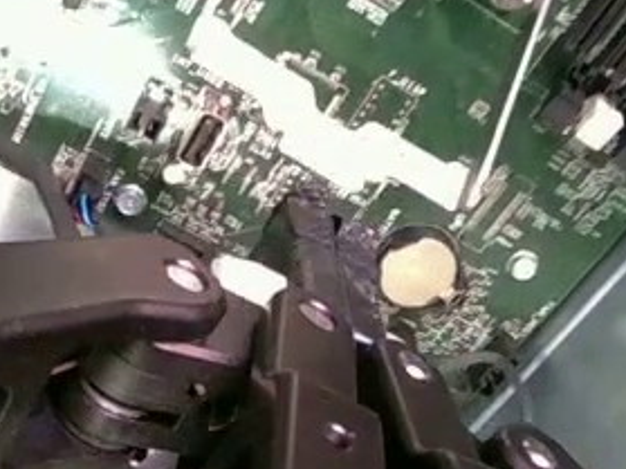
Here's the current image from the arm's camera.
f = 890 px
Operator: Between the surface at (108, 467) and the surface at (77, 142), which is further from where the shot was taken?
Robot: The surface at (77, 142)
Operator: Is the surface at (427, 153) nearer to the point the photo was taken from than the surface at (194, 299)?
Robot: No
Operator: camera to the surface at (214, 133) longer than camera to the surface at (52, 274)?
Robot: Yes
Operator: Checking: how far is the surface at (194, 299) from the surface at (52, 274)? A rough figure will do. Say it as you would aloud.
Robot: Two centimetres
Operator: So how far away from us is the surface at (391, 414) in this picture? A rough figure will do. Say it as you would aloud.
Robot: Eleven centimetres
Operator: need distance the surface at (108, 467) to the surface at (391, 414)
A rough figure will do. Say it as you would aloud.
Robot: Four centimetres
